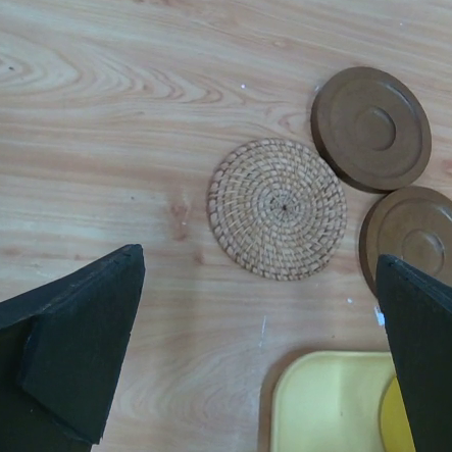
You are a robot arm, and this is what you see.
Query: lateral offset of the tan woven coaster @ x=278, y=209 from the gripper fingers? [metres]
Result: right by 0.011m
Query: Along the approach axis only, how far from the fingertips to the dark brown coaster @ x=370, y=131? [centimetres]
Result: 18.3cm
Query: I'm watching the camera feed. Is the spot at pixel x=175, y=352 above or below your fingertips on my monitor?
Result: below
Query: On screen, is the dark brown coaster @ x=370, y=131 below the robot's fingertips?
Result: no
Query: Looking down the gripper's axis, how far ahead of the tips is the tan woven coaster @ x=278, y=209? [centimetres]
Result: 10.9cm
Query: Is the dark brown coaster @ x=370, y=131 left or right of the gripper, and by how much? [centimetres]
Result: right by 8.8cm
